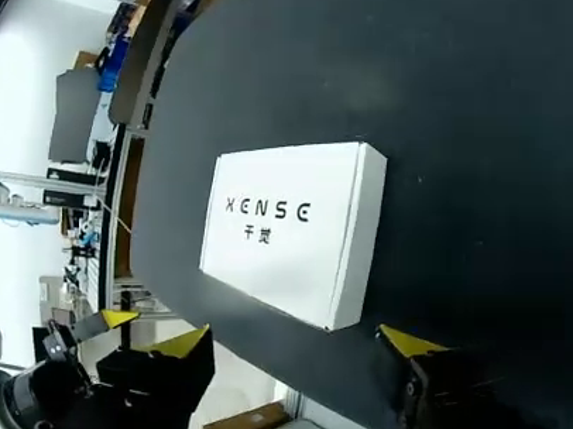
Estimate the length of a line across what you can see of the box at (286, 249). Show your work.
Actual size ≈ 13.5 cm
Edge pixels: (277, 307), (304, 146)
Size in pixels = sqrt((304 - 277)^2 + (307 - 146)^2) = 163 px
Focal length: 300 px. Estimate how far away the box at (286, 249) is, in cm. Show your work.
Distance = focal length * actual size / size in pixels = 300 * 13.5 / 163 = 24.8 cm
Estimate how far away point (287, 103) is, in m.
0.33
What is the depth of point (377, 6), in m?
0.25
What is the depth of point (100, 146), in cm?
124.9
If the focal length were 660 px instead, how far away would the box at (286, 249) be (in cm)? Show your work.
Distance = focal length * actual size / size in pixels = 660 * 13.5 / 163 = 54.7 cm
